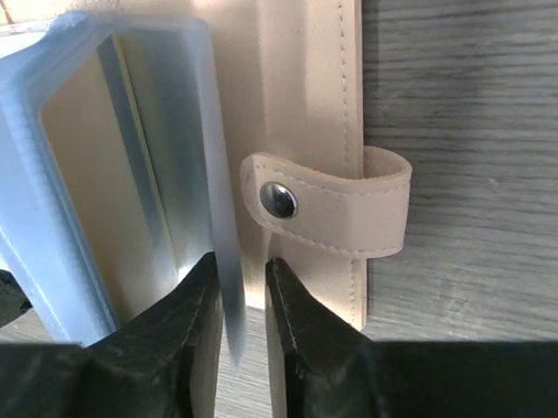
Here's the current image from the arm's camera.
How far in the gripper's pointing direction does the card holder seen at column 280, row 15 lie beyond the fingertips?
0.7 inches ahead.

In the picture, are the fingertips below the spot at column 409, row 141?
Yes.

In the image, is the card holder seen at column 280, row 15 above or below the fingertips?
The card holder seen at column 280, row 15 appears above the fingertips in the image.

